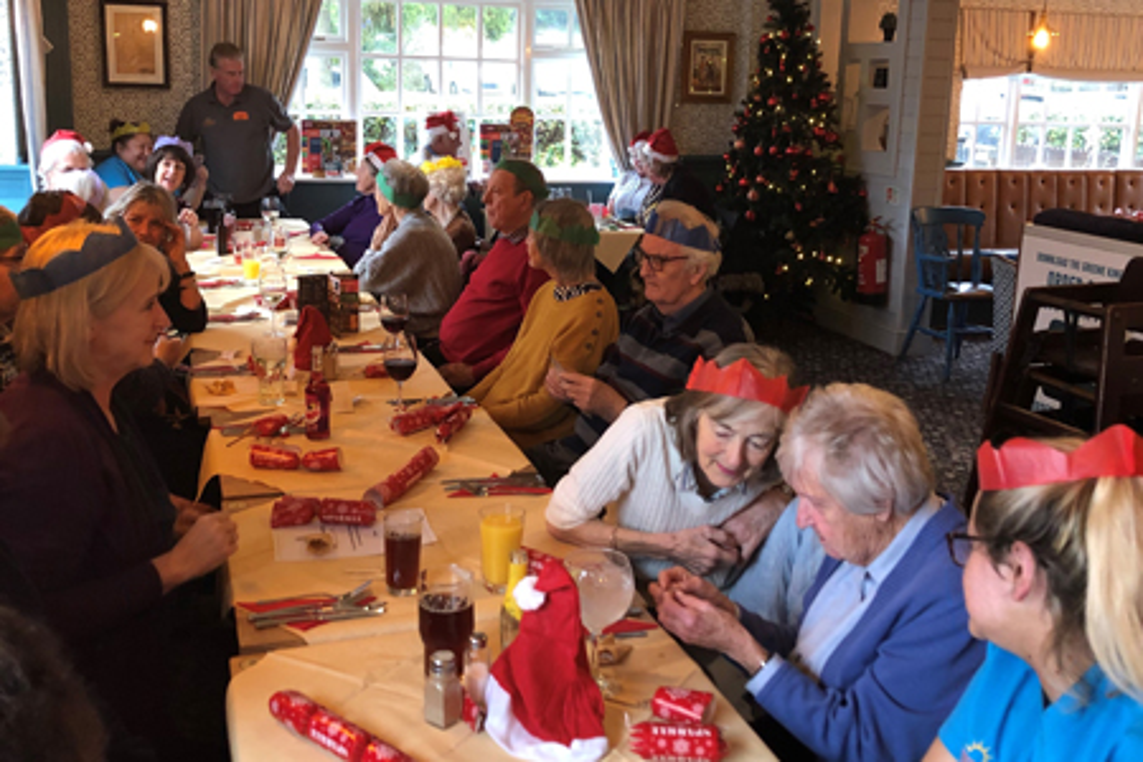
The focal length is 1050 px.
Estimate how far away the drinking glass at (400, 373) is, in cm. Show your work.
Opposite edges: (399, 330), (399, 409)
Real span ~ 21.6 cm
Span in the image = 409 - 330 = 79 px
Depth = focal length * real span / span in the image = 1050 * 21.6 / 79 = 287.1 cm
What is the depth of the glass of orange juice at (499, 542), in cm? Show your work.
Opposite edges: (502, 505), (502, 592)
Real span ~ 16.0 cm
Span in the image = 592 - 505 = 87 px
Depth = focal length * real span / span in the image = 1050 * 16.0 / 87 = 193.1 cm
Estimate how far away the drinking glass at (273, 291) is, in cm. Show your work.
Opposite edges: (273, 257), (273, 335)
Real span ~ 35.8 cm
Span in the image = 335 - 257 = 78 px
Depth = focal length * real span / span in the image = 1050 * 35.8 / 78 = 481.9 cm
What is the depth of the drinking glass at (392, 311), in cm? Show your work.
Opposite edges: (394, 294), (394, 333)
Real span ~ 12.3 cm
Span in the image = 333 - 294 = 39 px
Depth = focal length * real span / span in the image = 1050 * 12.3 / 39 = 331.2 cm
